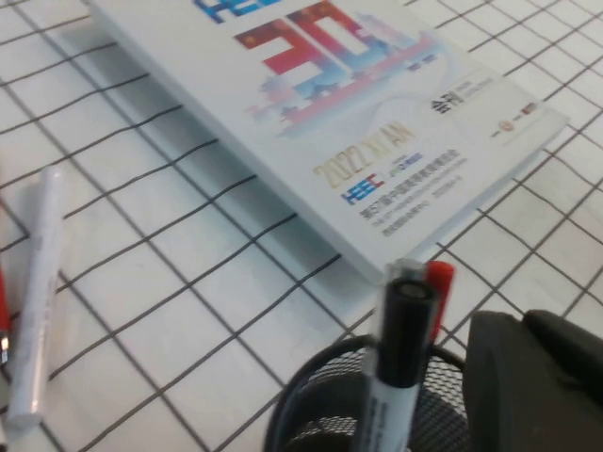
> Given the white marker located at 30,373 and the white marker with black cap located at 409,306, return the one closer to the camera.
The white marker with black cap is nearer.
